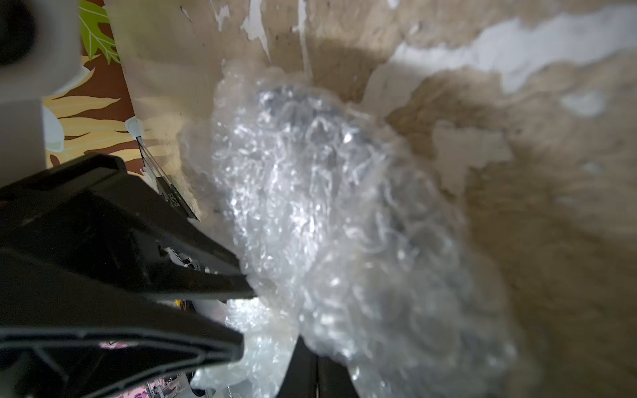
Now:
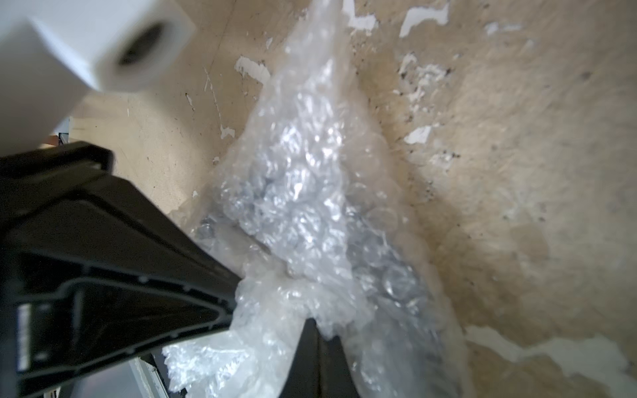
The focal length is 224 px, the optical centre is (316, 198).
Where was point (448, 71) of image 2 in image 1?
out of view
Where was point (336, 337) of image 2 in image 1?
moved
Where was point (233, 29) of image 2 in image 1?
out of view
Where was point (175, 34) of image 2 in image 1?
moved
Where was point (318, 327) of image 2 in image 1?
moved
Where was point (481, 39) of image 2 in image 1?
out of view
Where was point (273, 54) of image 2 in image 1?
out of view
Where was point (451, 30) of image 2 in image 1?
out of view
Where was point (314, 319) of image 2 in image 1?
moved
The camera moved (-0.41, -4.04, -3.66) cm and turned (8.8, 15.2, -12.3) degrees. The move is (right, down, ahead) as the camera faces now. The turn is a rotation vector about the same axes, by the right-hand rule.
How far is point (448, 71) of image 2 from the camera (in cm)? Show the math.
Same point in image 1: out of view, so can't triangulate
Depth by eye ≈ 7.7 cm
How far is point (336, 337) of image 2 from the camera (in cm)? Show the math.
Same point in image 1: it moved, so can't triangulate
Depth by eye ≈ 7.8 cm
